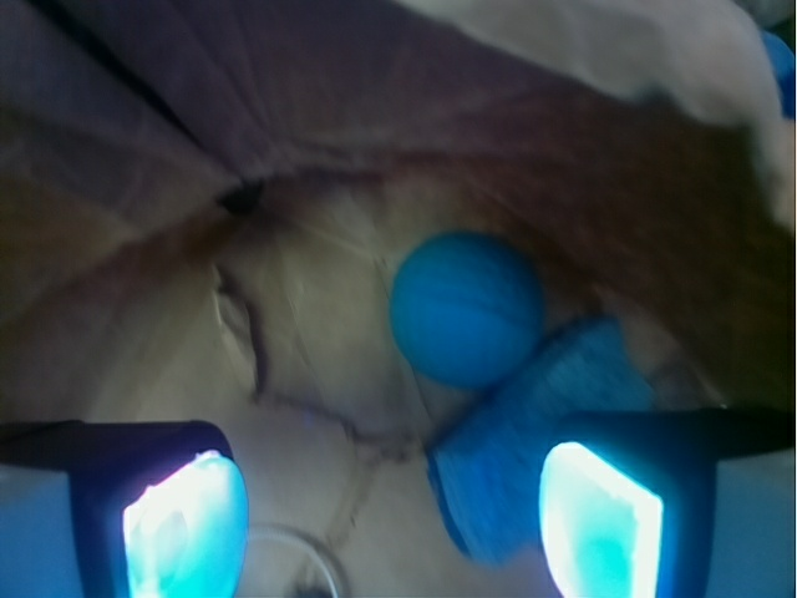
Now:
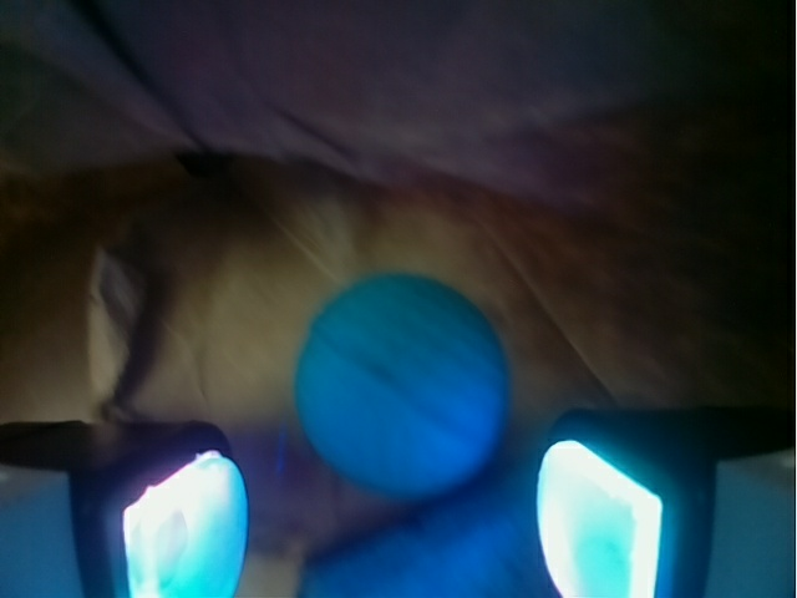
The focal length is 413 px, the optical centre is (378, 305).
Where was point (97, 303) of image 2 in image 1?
[225, 329]
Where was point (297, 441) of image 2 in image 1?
[387, 377]
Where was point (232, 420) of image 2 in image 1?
[337, 379]
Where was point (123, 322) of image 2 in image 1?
[244, 336]
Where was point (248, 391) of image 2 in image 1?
[340, 355]
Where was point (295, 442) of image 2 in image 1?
[386, 378]
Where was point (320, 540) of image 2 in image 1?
[428, 437]
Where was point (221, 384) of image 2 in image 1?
[319, 357]
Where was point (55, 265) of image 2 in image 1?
[162, 319]
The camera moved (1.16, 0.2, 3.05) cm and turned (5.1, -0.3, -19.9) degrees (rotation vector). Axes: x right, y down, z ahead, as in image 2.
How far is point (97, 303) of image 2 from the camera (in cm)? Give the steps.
In image 1: (225, 329)
Lens distortion: too large to triangulate
Estimated depth ≈ 7.2 cm
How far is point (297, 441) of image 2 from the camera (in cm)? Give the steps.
In image 1: (387, 377)
Lens distortion: small
Without the rotation = (387, 377) rotated by (-5.1, 0.3, 19.9) degrees = (357, 414)
Disparity in x = 357 − 297 = 60 px
Pixels from centre = 357 − 378 = -21 px
Depth = (focal length × move right − pixels from centre × move ahead) / disparity = (413 × 1.16 − (-21) × 3.05) / 60 = (479.08 − (-64.05)) / 60 = 543.13 / 60 = 9.1 cm
